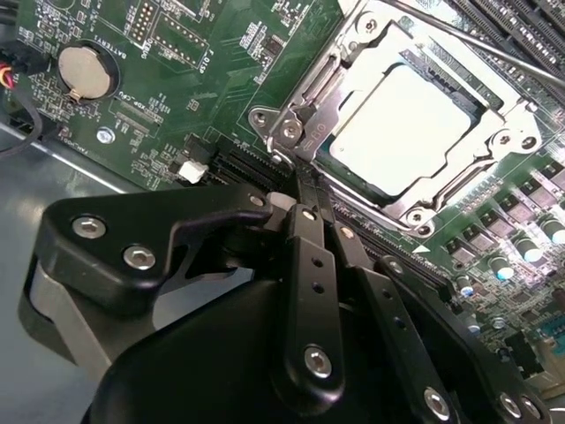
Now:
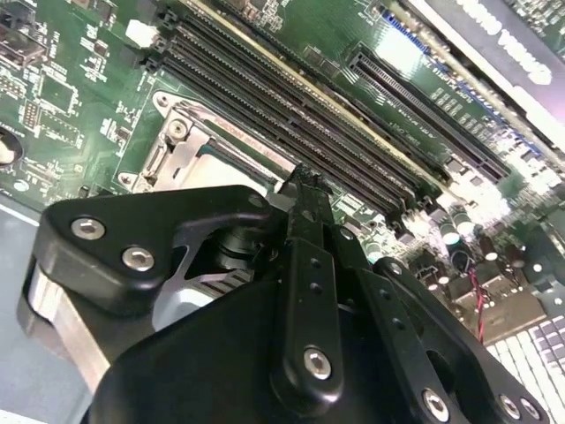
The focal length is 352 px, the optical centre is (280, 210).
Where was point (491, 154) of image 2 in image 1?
out of view
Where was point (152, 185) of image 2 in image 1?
[303, 121]
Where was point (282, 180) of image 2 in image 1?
[490, 110]
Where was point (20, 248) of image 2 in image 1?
hidden
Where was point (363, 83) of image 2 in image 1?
out of view
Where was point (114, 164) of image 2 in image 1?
[246, 97]
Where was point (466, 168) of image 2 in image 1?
out of view
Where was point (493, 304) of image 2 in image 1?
out of view
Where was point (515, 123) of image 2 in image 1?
out of view
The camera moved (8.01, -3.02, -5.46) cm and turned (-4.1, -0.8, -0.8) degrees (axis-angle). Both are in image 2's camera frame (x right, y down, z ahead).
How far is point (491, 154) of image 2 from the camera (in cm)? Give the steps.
In image 1: out of view, so can't triangulate
Depth ≈ 15.6 cm
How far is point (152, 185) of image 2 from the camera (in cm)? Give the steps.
In image 1: (303, 121)
Lens distortion: small
With the camera's turn undone = (303, 121) rotated by (4.1, 0.8, 0.8) degrees = (310, 94)
Parallax in x = 310 - 152 = 158 px
Pixels from centre = 310 - 280 = 30 px
Depth = (focal length · move right - pixels from centre · move ahead) / parallax = (352 · 8.01 - 30 · (-5.46)) / 158 = (2819.52 - (-163.8)) / 158 = 2983.32 / 158 = 18.9 cm
